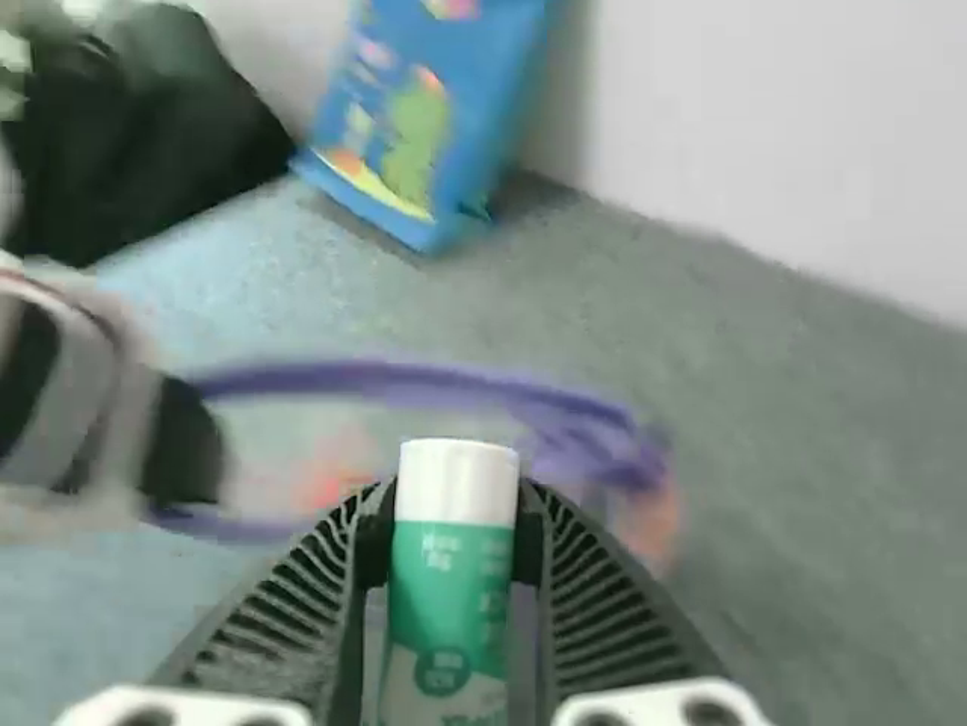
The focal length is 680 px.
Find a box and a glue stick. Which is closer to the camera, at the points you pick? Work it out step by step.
Box: at (431, 106), depth ≈ 53.6 cm
Glue stick: at (451, 581), depth ≈ 11.1 cm
Depths: 11.1 < 53.6
Closer to the camera: glue stick
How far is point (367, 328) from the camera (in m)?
0.470
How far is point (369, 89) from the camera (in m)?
0.577
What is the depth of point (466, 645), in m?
0.111
